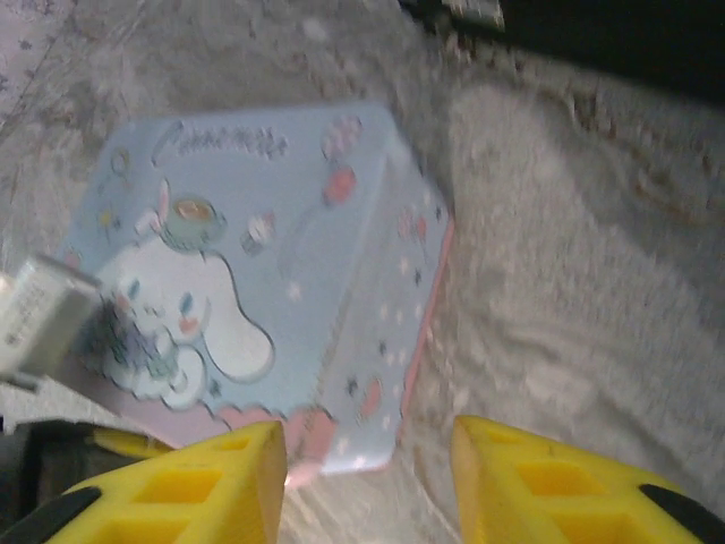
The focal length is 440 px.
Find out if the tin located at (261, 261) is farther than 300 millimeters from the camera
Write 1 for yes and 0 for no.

0

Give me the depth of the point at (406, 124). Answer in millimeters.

The depth is 238 millimeters.

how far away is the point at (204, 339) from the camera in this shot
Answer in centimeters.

The camera is 15.3 centimeters from the point at (204, 339).

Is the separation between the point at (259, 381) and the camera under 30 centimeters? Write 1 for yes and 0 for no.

1

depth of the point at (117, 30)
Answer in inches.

The camera is 18.2 inches from the point at (117, 30).

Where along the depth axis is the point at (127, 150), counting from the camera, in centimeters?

Roughly 21.7 centimeters.

